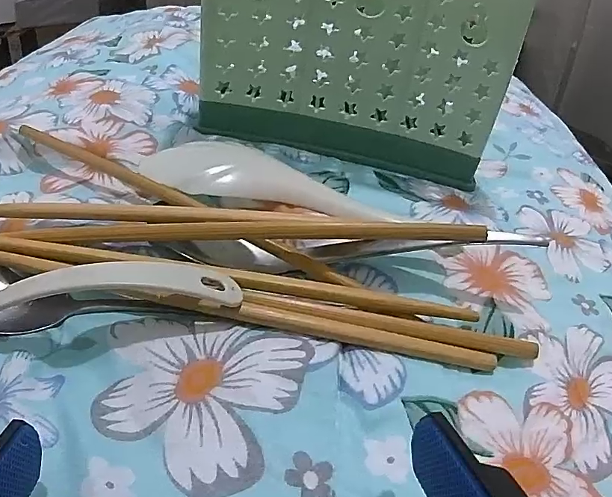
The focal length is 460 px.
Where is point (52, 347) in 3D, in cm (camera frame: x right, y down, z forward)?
(-8.8, 3.4, 14.1)

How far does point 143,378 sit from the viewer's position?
13.9 cm

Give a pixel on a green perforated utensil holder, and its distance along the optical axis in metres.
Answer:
(348, 49), 0.236 metres

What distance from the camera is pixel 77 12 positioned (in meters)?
1.141

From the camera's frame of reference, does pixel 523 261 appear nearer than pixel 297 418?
No

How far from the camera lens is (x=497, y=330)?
7.31 inches

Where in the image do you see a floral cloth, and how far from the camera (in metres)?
(214, 386), 0.142 metres

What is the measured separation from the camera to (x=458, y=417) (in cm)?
15.1

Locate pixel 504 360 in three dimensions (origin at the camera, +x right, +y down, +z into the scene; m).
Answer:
(0.084, 0.044, 0.175)

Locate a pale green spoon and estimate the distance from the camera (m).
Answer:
(243, 176), 0.214 m

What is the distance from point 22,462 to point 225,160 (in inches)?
6.58

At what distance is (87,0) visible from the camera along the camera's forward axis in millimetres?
1126

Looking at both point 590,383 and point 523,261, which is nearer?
point 590,383

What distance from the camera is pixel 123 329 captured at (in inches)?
6.00

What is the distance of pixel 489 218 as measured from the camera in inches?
9.94

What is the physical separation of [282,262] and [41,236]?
0.102 m

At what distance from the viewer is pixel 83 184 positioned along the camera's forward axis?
20.8 centimetres

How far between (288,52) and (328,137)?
5.6 cm

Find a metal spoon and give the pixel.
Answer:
(24,317)

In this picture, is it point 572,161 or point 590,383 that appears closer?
point 590,383

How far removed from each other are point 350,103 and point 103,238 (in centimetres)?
15.9
